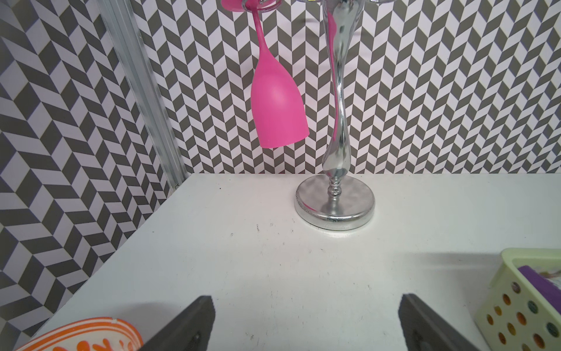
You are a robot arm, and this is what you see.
The surface at <247, 327> and the surface at <398, 142>: which of them is farther from the lens? Use a full sentence.

Comparing how far the surface at <247, 327> and the surface at <398, 142> are from the camera, the farther is the surface at <398, 142>.

Seen from the camera, which is farther off, the surface at <516, 234> or the surface at <459, 76>? Use a full sentence.

Of the surface at <516, 234> and the surface at <459, 76>, the one farther from the camera is the surface at <459, 76>.

am i right that the surface at <415, 196> is further from camera than the surface at <180, 230>
(Y/N)

Y

Measure the straight-line distance from the surface at <398, 142> to the surface at <459, 76>. In centimeters, please. Use a full sentence.

The distance of the surface at <398, 142> from the surface at <459, 76> is about 15.8 centimetres.

The surface at <483, 68> is how far from the camera? In centimeters, please. Use a full sentence.

Seen from the camera, the surface at <483, 68> lies at a depth of 39.0 centimetres.

So how far is the surface at <483, 68> from the surface at <516, 234>? In centimeters, please. Use a full sentence.

The vector from the surface at <483, 68> to the surface at <516, 234> has a length of 30.2 centimetres.

I'm wondering how far the surface at <180, 230> is from the surface at <247, 327>. In centimeters, please. Use a full sentence.

Measured point to point, the surface at <247, 327> and the surface at <180, 230> are 21.2 centimetres apart.

